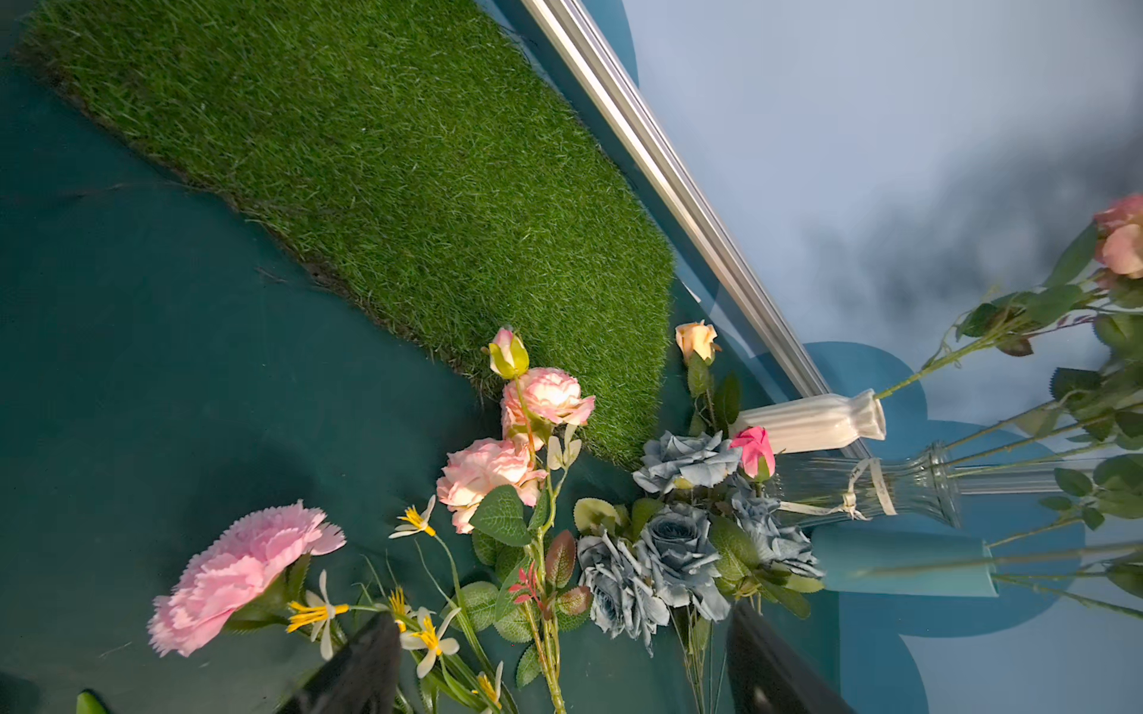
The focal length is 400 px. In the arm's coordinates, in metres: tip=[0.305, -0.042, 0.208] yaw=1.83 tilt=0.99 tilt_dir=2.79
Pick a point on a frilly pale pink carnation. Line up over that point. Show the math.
Frilly pale pink carnation: pixel (271, 536)
Spot straight below the gripper: (348, 554)
Offset right in the picture ~ -0.042 m
Offset up in the picture ~ 0.012 m
Picture right, in the arm's axes = (cos(yaw), sin(yaw)) = (cos(1.83), sin(1.83)) = (-0.256, 0.967)
Picture up, in the arm's axes = (-sin(yaw), cos(yaw)) = (-0.967, -0.256)
Move = offset right * picture right + offset up * picture up = -0.042 * (-0.256, 0.967) + 0.012 * (-0.967, -0.256) = (-0.001, -0.044) m
Goal = tip + move = (0.305, -0.042) + (-0.001, -0.044) = (0.304, -0.086) m
Length of the move = sqrt((-0.001)**2 + (-0.044)**2) = 0.044 m
Lined up already (within 0.02 m)? 0.044 >= 0.02, so no
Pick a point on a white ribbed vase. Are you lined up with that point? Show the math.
White ribbed vase: pixel (823, 422)
Spot straight below the gripper: (348, 554)
Offset right in the picture ~ 0.418 m
Offset up in the picture ~ 0.108 m
Picture right, in the arm's axes = (cos(yaw), sin(yaw)) = (cos(1.83), sin(1.83)) = (-0.256, 0.967)
Picture up, in the arm's axes = (-sin(yaw), cos(yaw)) = (-0.967, -0.256)
Move = offset right * picture right + offset up * picture up = 0.418 * (-0.256, 0.967) + 0.108 * (-0.967, -0.256) = (-0.211, 0.377) m
Goal = tip + move = (0.305, -0.042) + (-0.211, 0.377) = (0.094, 0.335) m
Length of the move = sqrt((-0.211)**2 + 0.377**2) = 0.432 m
Lined up (within 0.02 m)? 0.432 >= 0.02, so no
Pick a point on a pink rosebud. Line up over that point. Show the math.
Pink rosebud: pixel (759, 444)
Spot straight below the gripper: (348, 554)
Offset right in the picture ~ 0.362 m
Offset up in the picture ~ 0.085 m
Picture right, in the arm's axes = (cos(yaw), sin(yaw)) = (cos(1.83), sin(1.83)) = (-0.256, 0.967)
Picture up, in the arm's axes = (-sin(yaw), cos(yaw)) = (-0.967, -0.256)
Move = offset right * picture right + offset up * picture up = 0.362 * (-0.256, 0.967) + 0.085 * (-0.967, -0.256) = (-0.175, 0.328) m
Goal = tip + move = (0.305, -0.042) + (-0.175, 0.328) = (0.130, 0.286) m
Length of the move = sqrt((-0.175)**2 + 0.328**2) = 0.372 m
Lined up already (within 0.02 m)? 0.372 >= 0.02, so no
